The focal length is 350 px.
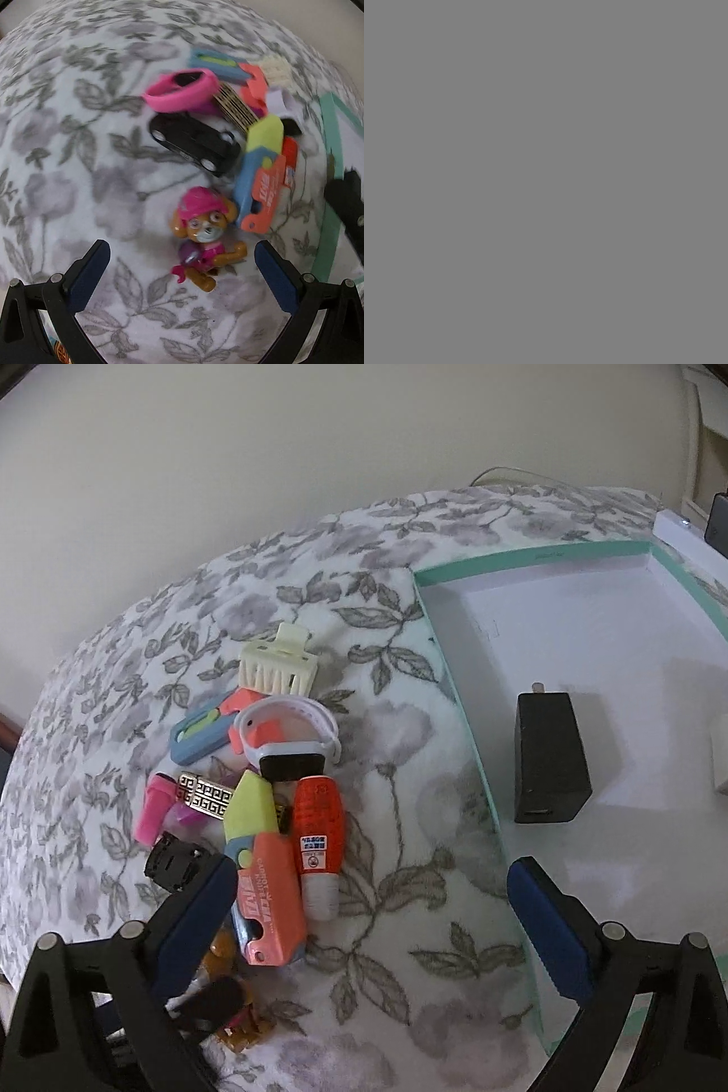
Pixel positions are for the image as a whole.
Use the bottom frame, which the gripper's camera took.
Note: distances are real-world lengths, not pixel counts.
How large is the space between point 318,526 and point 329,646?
0.242 metres

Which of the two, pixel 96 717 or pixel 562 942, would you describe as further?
pixel 96 717

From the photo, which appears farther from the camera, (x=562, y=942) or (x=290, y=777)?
(x=290, y=777)

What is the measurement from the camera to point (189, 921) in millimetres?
72

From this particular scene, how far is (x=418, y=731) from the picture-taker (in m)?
0.200

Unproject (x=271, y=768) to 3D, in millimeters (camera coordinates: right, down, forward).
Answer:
(-51, 22, 185)

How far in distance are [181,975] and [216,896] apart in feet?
0.098

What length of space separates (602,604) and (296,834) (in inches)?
10.43

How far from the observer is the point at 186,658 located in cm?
32.8

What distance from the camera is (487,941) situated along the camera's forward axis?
5.18 inches

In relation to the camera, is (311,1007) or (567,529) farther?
(567,529)

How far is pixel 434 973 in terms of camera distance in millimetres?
131

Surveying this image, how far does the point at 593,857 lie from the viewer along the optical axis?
13.2 cm

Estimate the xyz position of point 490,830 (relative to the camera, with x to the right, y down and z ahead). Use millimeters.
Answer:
(63, 50, 160)

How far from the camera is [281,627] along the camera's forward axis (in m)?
0.242

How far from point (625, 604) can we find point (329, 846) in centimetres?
27.2

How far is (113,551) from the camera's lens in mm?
432
